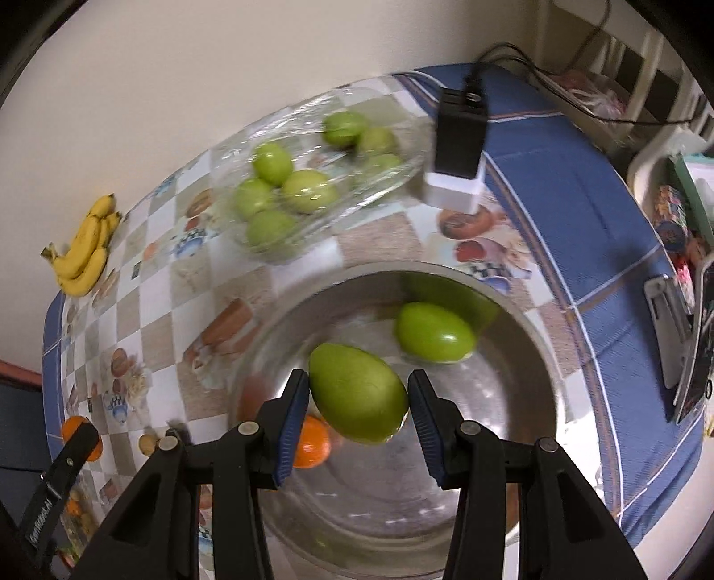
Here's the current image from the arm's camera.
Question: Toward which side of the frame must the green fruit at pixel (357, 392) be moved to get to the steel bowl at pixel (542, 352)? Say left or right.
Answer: right

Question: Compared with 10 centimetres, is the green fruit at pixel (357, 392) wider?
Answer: no

